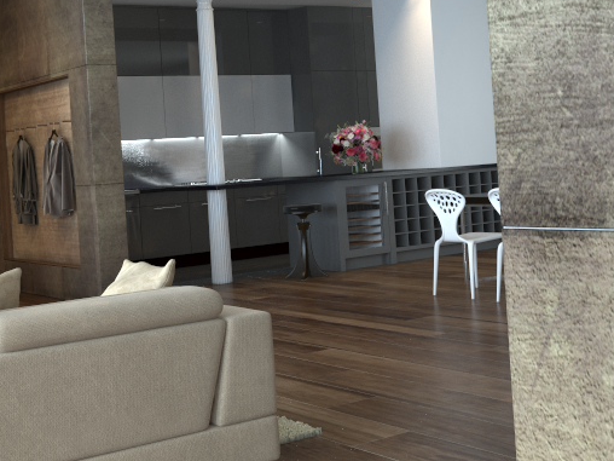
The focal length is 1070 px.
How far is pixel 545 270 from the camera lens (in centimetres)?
166

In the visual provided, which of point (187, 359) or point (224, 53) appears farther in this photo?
point (224, 53)

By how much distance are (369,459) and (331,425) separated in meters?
0.56

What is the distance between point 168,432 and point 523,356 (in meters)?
2.21

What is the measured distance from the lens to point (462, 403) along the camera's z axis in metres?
4.82

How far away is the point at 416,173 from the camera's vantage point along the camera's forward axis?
1103cm

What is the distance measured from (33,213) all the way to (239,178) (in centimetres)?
314

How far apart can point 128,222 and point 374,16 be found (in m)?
3.54

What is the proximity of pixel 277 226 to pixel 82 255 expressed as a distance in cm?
376

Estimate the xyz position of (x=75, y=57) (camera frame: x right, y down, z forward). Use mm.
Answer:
(-1976, -1478, 9150)

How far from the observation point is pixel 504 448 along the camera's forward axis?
13.3 ft

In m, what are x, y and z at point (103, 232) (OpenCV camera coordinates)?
(-1.71, 0.01, 9.10)

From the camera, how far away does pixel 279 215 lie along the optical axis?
41.9 feet

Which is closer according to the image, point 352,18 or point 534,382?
point 534,382

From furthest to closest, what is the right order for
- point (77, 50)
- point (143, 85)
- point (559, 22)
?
point (143, 85)
point (77, 50)
point (559, 22)

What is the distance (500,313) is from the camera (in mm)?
7237

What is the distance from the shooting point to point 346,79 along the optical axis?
43.6ft

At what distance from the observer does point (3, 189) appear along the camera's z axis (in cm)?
1104

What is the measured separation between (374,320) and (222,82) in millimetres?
6098

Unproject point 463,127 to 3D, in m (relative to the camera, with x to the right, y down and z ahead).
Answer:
(1.68, -1.10, 11.39)

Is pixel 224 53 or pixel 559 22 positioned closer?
pixel 559 22

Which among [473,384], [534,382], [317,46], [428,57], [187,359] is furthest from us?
[317,46]

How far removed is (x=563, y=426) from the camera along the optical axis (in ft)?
5.46
